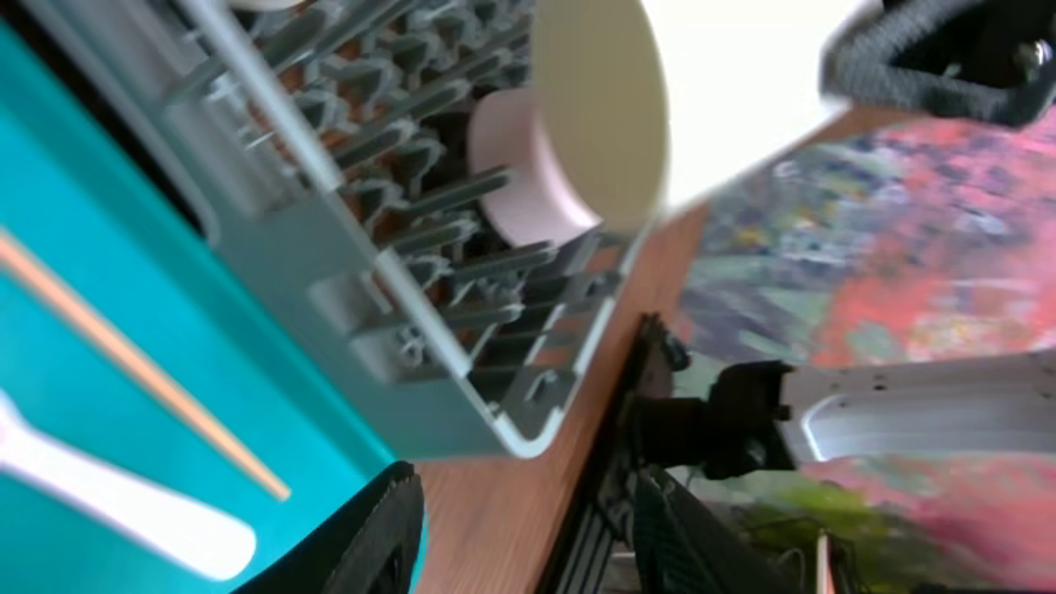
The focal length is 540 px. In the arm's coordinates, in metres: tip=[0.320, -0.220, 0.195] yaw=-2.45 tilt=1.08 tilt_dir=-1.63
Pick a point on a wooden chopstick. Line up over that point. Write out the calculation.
Wooden chopstick: pixel (27, 269)
Where the gripper would land: (134, 453)
Error right in the image ≈ -0.045 m
Error up in the image ≈ 0.066 m
Image right, in the arm's axes = (cos(yaw), sin(yaw)) = (cos(-2.45), sin(-2.45)) = (-0.770, -0.638)
Image up, in the arm's axes = (-sin(yaw), cos(yaw)) = (0.638, -0.770)
Move = error right * image right + error up * image up = -0.045 * (-0.770, -0.638) + 0.066 * (0.638, -0.770) = (0.077, -0.022) m
Goal = tip + move = (0.320, -0.220) + (0.077, -0.022) = (0.397, -0.242) m
Distance to move = sqrt(0.077^2 + (-0.022)^2) = 0.080 m
Lined up before moving (within 0.02 m)? 0.080 >= 0.02, so no
